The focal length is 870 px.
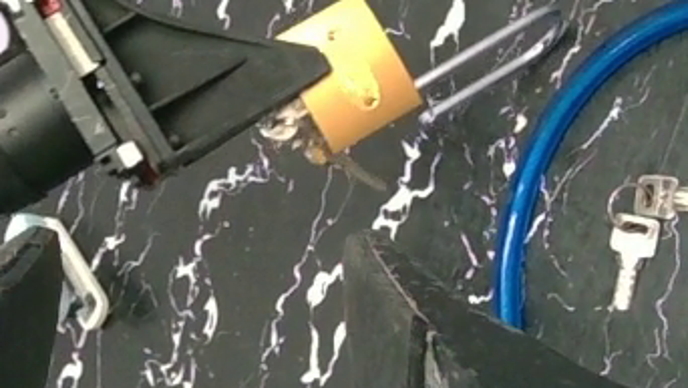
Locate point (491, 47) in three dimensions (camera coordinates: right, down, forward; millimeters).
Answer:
(72, -74, 444)

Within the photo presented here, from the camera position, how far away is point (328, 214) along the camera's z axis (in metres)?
0.497

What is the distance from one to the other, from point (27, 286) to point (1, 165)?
0.247 meters

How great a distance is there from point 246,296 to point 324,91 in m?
0.196

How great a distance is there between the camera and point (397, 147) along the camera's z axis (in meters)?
0.474

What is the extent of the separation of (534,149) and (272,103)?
130mm

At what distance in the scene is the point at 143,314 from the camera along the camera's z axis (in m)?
0.588

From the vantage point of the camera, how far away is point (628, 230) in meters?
0.392

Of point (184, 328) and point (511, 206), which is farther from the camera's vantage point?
point (184, 328)

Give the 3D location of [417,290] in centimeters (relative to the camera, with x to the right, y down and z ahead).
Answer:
(0.9, 1.2, 11.1)

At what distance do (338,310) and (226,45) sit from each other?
18.4 centimetres

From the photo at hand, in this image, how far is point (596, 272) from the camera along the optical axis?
401 mm

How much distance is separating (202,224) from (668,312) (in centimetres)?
29.0

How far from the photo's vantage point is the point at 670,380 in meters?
0.378

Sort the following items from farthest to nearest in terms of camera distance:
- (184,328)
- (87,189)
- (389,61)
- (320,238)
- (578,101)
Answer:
1. (87,189)
2. (184,328)
3. (320,238)
4. (578,101)
5. (389,61)

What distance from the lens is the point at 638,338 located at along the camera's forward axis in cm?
38.7

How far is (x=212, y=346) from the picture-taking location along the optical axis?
0.542 meters

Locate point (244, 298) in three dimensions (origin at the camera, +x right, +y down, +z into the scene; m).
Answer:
(-0.062, 0.063, 0.531)

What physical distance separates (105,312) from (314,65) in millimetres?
318

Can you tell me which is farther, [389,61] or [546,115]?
[546,115]

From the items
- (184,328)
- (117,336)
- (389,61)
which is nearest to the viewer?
(389,61)

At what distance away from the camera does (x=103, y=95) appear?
1.117ft

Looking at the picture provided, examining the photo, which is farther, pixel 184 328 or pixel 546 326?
pixel 184 328
